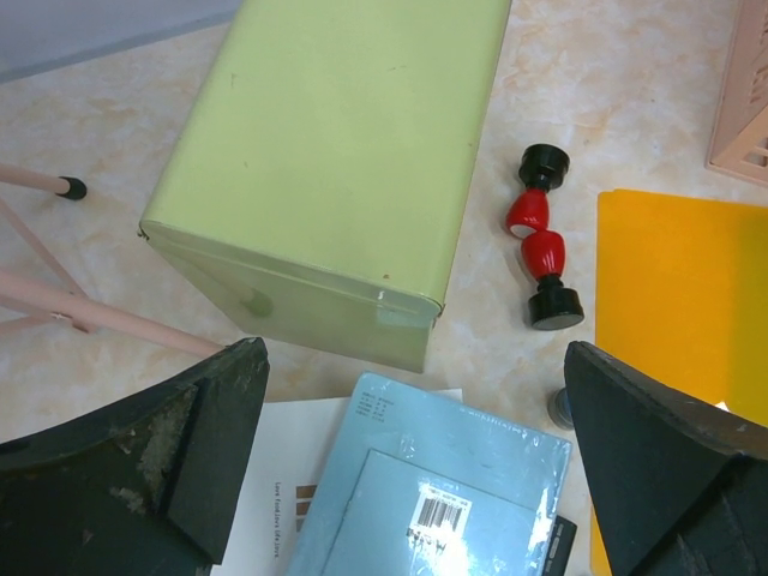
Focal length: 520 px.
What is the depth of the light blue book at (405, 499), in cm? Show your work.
Physical size ~ 14.7 cm
Edge pixels: (323, 471), (546, 547)
Size in pixels = sqrt((546 - 323)**2 + (547 - 471)**2) = 236 px
Distance from the camera = focal length * physical size / size in pixels = 520 * 14.7 / 236 = 32.4 cm
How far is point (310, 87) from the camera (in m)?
0.267
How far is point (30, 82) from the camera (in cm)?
50.8
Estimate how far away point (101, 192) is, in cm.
46.5
